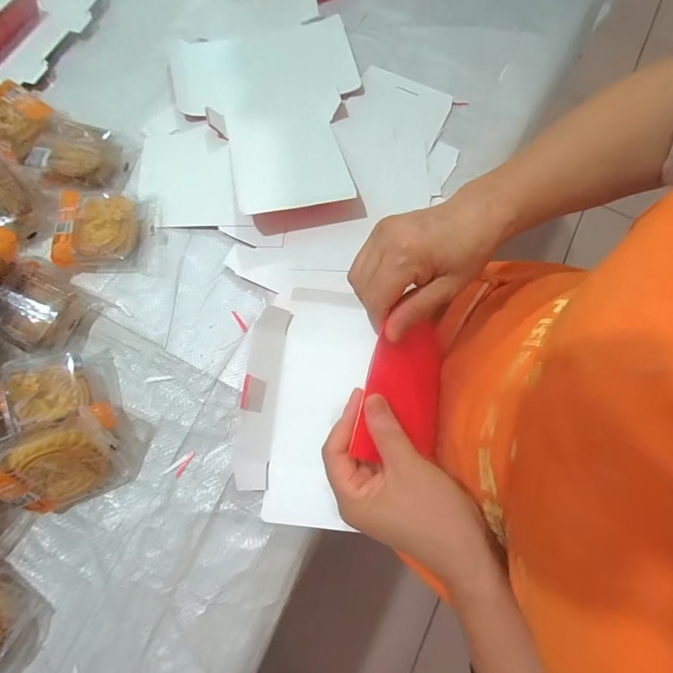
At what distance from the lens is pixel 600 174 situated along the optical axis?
0.277 meters

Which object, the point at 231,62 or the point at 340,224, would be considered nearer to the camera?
the point at 340,224

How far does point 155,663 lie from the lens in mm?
323

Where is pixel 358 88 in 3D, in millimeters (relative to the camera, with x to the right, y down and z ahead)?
(28, -325, 489)

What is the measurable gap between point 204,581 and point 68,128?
19.98 inches

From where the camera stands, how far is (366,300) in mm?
278

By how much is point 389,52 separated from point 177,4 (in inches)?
11.79

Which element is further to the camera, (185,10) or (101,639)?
(185,10)

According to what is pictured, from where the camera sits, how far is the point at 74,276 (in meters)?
0.418

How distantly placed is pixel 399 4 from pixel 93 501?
0.737m

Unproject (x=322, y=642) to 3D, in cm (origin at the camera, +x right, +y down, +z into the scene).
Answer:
(-3.7, 78.3, 95.5)

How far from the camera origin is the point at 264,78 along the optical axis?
49.5 centimetres

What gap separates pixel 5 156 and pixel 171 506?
0.404 meters

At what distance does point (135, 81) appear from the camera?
0.482 meters

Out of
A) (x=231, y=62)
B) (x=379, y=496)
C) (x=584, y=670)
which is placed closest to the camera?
(x=584, y=670)

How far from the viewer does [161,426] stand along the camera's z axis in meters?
0.379

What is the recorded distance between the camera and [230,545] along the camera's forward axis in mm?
353

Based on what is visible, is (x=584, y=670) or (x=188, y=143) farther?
(x=188, y=143)

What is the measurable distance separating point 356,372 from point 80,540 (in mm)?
308

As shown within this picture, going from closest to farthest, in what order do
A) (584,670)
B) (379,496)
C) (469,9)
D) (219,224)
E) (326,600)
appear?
(584,670), (379,496), (219,224), (469,9), (326,600)

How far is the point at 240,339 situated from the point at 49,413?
0.617 ft

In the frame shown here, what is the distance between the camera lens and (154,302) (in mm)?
411

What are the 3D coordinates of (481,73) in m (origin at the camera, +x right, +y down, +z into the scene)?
(0.197, -0.355, 0.506)
